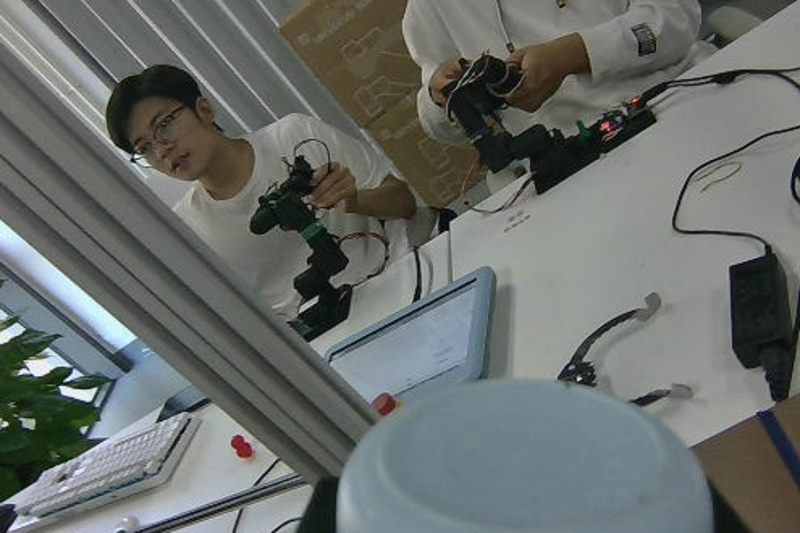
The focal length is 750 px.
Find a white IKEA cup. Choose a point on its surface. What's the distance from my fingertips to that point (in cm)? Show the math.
Where the fingertips would meet: at (511, 511), depth ≈ 16.0 cm
White IKEA cup: at (505, 503), depth ≈ 10.3 cm
Forward = object depth − fingertip depth = 10.3 − 16.0 = -5.7 cm
Right of the fingertips ≈ -0.5 cm
Down from the fingertips ≈ -2.2 cm
Straight-line distance = √(forward² + right² + down²) = √((-5.7)² + (-0.5)² + (-2.2)²) = 6.1 cm
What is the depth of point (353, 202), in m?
1.395
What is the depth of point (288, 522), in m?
0.884
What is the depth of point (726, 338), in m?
0.695
